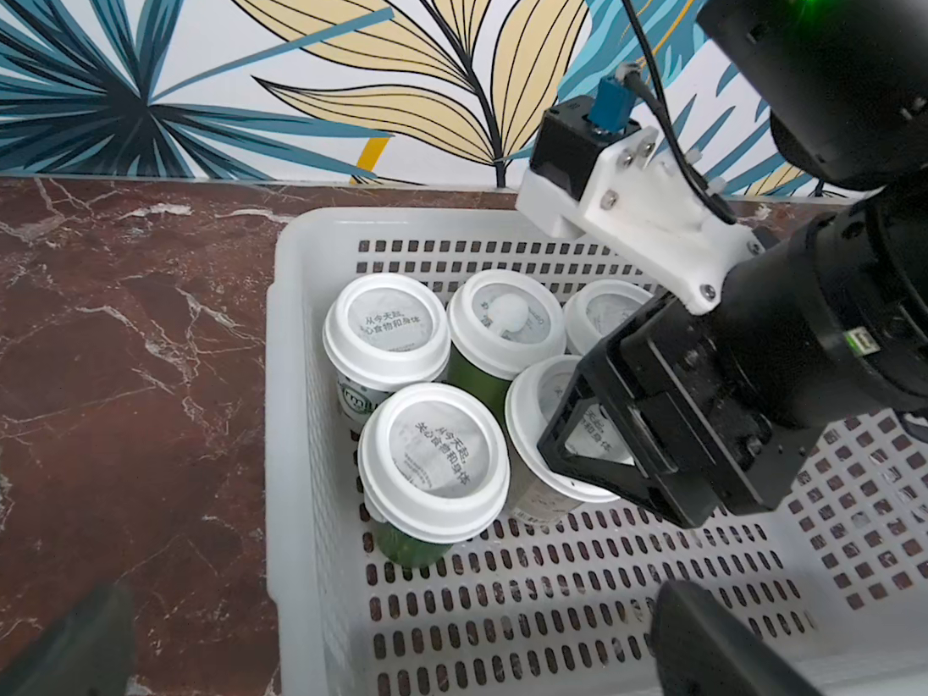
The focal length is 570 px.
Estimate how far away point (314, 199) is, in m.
0.52
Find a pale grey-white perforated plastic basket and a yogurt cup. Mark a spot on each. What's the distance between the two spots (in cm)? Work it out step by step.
Pale grey-white perforated plastic basket: at (468, 675), depth ≈ 27.6 cm
Yogurt cup: at (433, 460), depth ≈ 27.0 cm
Gap in the image plane ≈ 10.1 cm
Depth gap = 27.6 − 27.0 = 0.6 cm
Straight-line distance = √(gap in the image plane² + depth gap²) = √(10.1² + 0.6²) = 10.1 cm
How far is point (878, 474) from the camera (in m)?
0.32
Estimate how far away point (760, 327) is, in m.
0.18
